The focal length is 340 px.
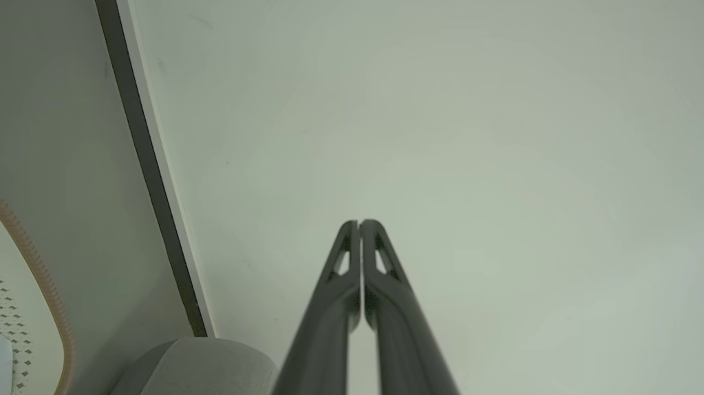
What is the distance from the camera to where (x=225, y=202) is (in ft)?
2.62

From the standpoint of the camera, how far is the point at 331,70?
65.6 centimetres

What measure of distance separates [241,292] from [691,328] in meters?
1.30

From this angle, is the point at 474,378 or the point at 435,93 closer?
the point at 435,93

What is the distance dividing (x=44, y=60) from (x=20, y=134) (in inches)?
5.02

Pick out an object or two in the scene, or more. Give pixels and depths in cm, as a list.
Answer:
- basket (16, 284): 36.1 cm

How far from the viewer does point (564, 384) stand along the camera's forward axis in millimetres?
1048

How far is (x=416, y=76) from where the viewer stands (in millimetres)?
654

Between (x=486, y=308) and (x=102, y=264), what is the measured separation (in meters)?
0.92

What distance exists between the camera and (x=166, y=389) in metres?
0.61

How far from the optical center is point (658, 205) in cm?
74.9

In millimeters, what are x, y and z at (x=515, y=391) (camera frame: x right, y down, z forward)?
(538, 642, 1072)

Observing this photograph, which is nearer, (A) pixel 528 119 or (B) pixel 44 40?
(B) pixel 44 40

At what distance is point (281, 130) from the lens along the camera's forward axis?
71.5 centimetres

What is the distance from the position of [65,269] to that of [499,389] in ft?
3.99

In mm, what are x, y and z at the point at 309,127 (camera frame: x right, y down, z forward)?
(-89, -148, 708)

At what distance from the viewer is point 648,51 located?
61.1cm

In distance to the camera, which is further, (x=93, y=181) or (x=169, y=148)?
(x=169, y=148)
